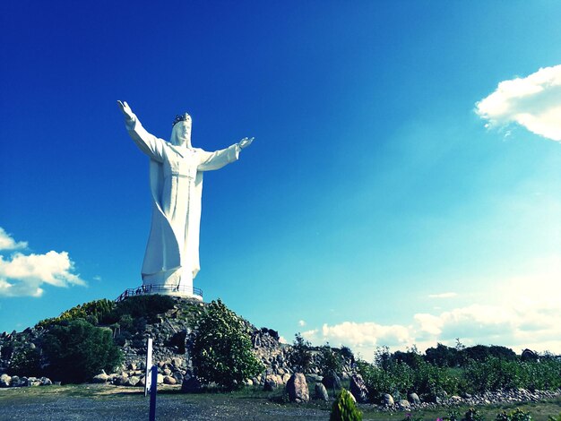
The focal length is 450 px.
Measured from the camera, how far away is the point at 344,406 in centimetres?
890

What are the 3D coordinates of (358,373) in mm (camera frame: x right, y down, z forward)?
(3346, 7059, 19531)

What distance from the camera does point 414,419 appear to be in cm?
1232

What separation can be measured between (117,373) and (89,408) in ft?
33.2

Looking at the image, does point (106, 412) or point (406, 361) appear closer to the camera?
point (106, 412)

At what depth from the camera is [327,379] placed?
22.2 metres

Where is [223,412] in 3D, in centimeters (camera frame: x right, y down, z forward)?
(-178, 633, 1418)

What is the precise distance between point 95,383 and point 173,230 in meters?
20.1

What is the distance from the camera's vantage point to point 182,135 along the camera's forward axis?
45.7 meters

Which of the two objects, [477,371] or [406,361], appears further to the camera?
[406,361]

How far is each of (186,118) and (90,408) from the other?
115ft

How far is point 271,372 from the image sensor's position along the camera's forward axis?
1145 inches

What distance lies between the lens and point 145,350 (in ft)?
99.7

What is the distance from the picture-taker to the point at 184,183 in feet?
144

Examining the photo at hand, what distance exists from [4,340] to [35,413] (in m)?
24.5

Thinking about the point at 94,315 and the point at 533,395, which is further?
the point at 94,315

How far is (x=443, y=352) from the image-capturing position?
4888 cm

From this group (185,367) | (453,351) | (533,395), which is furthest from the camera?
(453,351)

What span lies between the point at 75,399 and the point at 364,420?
11.1 m

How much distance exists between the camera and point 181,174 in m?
43.7

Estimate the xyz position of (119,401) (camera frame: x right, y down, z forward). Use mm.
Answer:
(-5832, 6936, 16406)

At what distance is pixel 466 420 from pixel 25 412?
13288mm

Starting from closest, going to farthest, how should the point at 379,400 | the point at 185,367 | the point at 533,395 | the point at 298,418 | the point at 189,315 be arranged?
the point at 298,418, the point at 379,400, the point at 533,395, the point at 185,367, the point at 189,315
